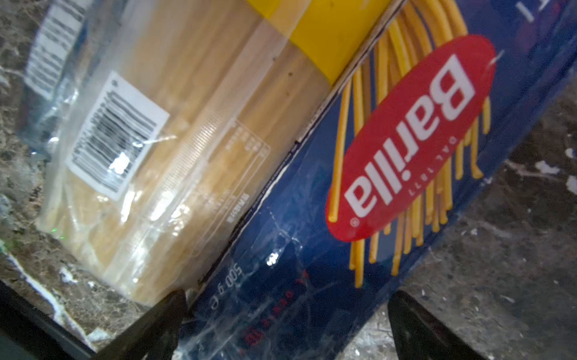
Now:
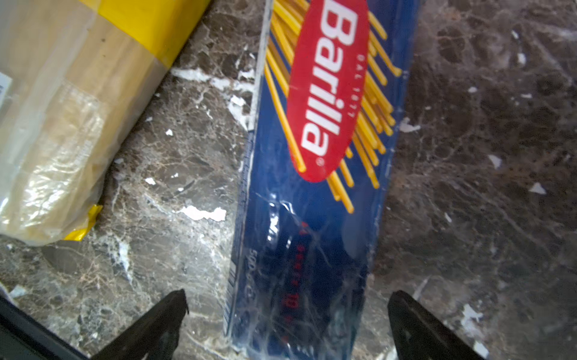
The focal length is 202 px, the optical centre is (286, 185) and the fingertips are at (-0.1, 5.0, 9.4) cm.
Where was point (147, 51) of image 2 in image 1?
[326, 86]
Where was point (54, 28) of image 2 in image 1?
[229, 51]
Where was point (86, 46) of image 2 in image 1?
[265, 80]
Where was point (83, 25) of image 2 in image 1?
[268, 52]
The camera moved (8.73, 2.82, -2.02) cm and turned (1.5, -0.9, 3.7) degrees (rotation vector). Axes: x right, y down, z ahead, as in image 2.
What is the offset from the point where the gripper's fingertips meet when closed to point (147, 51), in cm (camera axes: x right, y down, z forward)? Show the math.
Same point in image 1: (326, 86)
Lens distortion: small
With the camera's turn undone = (326, 86) rotated by (-1.5, 0.9, -3.7) degrees = (323, 90)
Disparity in x = 323 - 147 = 176 px
Pixels from centre = 323 - 286 = 37 px
Depth = (focal length * move right - pixels from centre * move ahead) / disparity = (202 * 8.73 - 37 * (-2.02)) / 176 = (1763.46 - (-74.74)) / 176 = 1838.2 / 176 = 10.4 cm
Right of the camera: about -7.2 cm
Down from the camera: about -6.5 cm
From the fingertips = (right, down, depth) - fingertips = (-7.2, -6.5, 10.4) - (-0.1, 5.0, 9.4) = (-7.1, -11.5, 1.0) cm
Is that point where the fingertips would close? no
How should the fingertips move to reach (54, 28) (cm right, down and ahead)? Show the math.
Same point in image 1: (229, 51)
Lens distortion: small
With the camera's turn undone = (229, 51) rotated by (-1.5, 0.9, -3.7) degrees = (225, 63)
Disparity in x = 225 - 54 = 171 px
Pixels from centre = 225 - 286 = -61 px
Depth = (focal length * move right - pixels from centre * move ahead) / disparity = (202 * 8.73 - (-61) * (-2.02)) / 171 = (1763.46 - 123.22) / 171 = 1640.24 / 171 = 9.6 cm
Right of the camera: about -11.0 cm
Down from the camera: about -7.0 cm
From the fingertips = (right, down, depth) - fingertips = (-11.0, -7.0, 9.6) - (-0.1, 5.0, 9.4) = (-10.9, -12.0, 0.2) cm
Is that point where the fingertips would close? no
